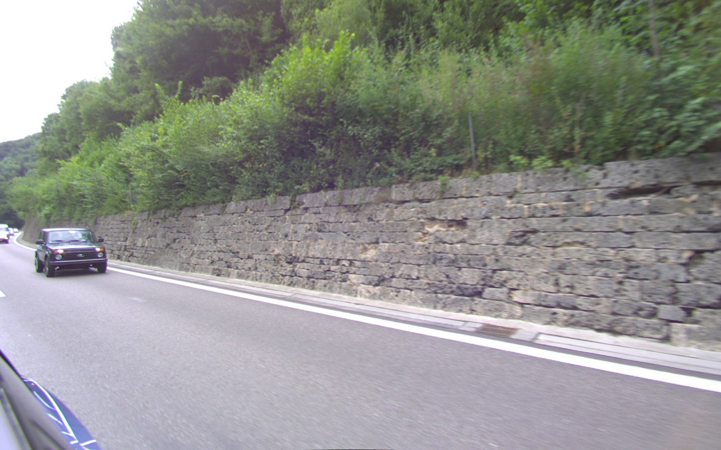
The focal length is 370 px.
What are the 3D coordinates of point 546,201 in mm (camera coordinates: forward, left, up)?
(5565, -2851, 321)

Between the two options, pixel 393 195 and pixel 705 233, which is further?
pixel 393 195

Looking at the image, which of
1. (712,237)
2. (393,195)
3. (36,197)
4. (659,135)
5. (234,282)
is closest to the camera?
(712,237)

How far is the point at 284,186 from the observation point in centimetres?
1006

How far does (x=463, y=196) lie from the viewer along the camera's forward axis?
21.2ft

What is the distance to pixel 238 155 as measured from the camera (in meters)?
11.3

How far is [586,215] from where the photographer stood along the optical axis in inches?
205

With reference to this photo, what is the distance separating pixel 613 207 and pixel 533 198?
3.40 feet

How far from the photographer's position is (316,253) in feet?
28.0

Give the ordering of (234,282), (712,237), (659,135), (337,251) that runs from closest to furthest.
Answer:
(712,237)
(659,135)
(337,251)
(234,282)

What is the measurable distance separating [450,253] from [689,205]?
3.11 m

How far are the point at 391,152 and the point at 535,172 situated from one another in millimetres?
3010

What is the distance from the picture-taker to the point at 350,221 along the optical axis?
810 cm

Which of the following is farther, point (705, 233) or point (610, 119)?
point (610, 119)

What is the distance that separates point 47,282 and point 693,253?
1546 centimetres

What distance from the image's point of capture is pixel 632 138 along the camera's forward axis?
526 centimetres

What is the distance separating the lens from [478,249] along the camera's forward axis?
6.07 m

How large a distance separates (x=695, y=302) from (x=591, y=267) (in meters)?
1.06

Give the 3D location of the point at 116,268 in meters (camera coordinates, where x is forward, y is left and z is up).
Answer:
(16.06, 10.20, -1.86)

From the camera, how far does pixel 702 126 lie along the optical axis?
14.9ft

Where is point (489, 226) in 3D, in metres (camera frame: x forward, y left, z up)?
(6.05, -2.18, -0.04)

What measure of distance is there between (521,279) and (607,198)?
1.56 metres

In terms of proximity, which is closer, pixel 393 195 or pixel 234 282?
pixel 393 195
